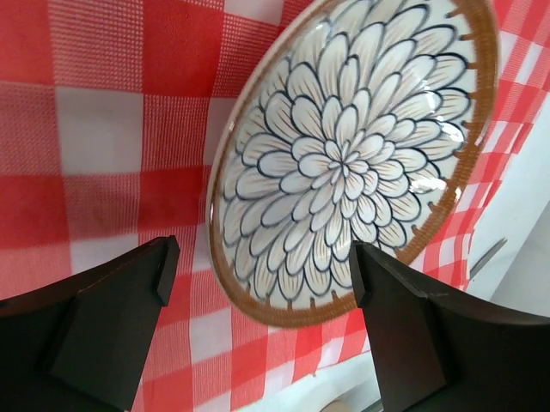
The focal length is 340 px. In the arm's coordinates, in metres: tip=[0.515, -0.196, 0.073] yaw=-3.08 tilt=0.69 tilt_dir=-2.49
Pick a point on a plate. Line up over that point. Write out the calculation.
Plate: pixel (352, 139)
Going straight down, the gripper lands at: (234, 221)
Gap right in the image ≈ 0.085 m
Gap up in the image ≈ 0.026 m
Image right, in the arm's axes = (cos(yaw), sin(yaw)) = (cos(-3.08), sin(-3.08)) = (-0.998, -0.062)
Image up, in the arm's axes = (-sin(yaw), cos(yaw)) = (0.062, -0.998)
Move = gap right × image right + gap up × image up = 0.085 × (-0.998, -0.062) + 0.026 × (0.062, -0.998) = (-0.083, -0.031) m
Goal = tip + move = (0.515, -0.196) + (-0.083, -0.031) = (0.432, -0.227) m
Length of the move = √((-0.083)² + (-0.031)²) = 0.089 m
Lined up to begin with (within 0.02 m)? 0.089 ≥ 0.02, so no
